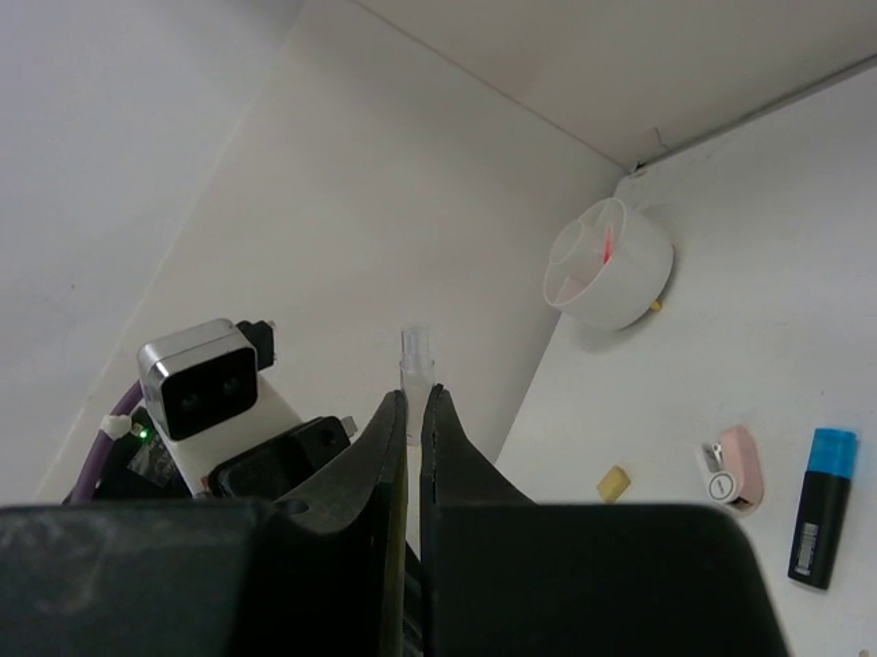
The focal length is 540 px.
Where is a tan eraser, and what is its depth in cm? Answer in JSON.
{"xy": [613, 485], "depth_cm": 54.3}
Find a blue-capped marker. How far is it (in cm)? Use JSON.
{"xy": [820, 507], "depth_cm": 35.0}
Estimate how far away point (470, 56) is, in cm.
81.5
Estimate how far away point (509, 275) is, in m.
0.86
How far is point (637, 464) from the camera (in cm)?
54.0
